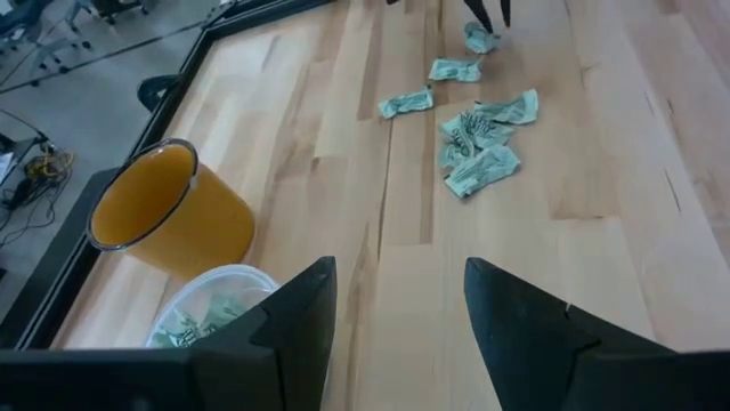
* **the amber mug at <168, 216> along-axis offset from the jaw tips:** 16.3 centimeters
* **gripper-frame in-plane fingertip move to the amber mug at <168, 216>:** 16.2 centimeters left, 4.5 centimeters down
